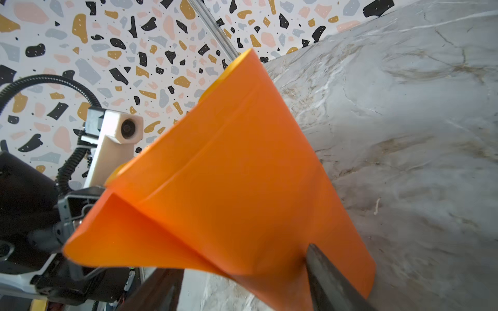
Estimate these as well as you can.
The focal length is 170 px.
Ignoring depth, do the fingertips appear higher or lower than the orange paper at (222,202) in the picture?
lower
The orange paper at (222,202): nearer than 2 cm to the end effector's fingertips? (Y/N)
N
